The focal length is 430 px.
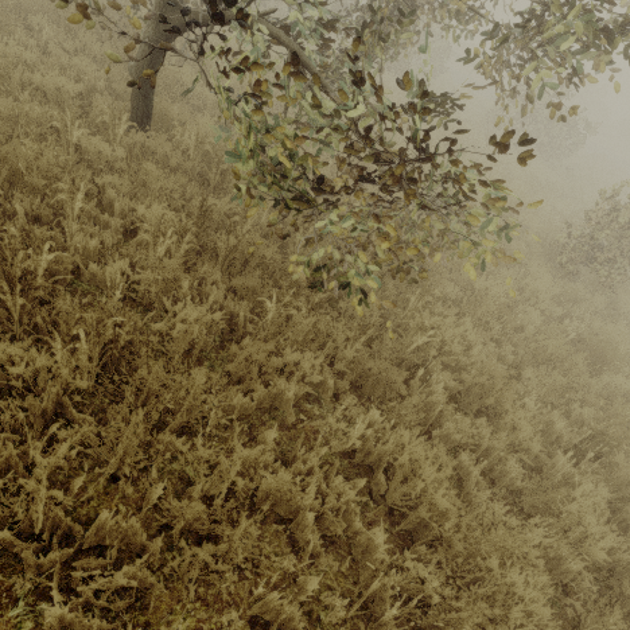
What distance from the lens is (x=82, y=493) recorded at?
2.73m

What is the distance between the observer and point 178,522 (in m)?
2.68

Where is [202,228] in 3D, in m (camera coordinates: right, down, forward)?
(-1.27, -0.96, 4.79)

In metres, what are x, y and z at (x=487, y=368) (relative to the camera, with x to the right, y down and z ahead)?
(1.92, 0.61, 4.92)

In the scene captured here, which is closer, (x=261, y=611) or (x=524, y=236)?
(x=261, y=611)

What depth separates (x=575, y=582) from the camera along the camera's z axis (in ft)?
12.6

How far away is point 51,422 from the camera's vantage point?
297 cm

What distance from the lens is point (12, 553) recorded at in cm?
236

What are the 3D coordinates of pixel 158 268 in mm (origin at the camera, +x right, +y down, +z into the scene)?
(-1478, -429, 3975)

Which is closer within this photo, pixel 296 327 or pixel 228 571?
pixel 228 571

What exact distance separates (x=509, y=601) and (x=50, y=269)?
4.32m

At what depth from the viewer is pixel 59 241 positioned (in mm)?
3881

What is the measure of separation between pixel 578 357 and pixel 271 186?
458 centimetres

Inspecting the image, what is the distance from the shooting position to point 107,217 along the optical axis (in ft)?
15.0

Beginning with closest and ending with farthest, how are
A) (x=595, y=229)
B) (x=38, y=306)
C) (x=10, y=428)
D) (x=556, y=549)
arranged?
(x=10, y=428), (x=38, y=306), (x=556, y=549), (x=595, y=229)

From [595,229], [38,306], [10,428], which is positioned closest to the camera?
[10,428]

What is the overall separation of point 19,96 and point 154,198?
2115 mm

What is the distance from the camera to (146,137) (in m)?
5.37

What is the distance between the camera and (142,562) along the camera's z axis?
2.35 meters

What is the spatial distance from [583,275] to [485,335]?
557cm

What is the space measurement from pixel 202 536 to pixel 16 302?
212 cm

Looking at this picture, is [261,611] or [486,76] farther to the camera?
[486,76]

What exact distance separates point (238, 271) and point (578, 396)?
4.55 metres
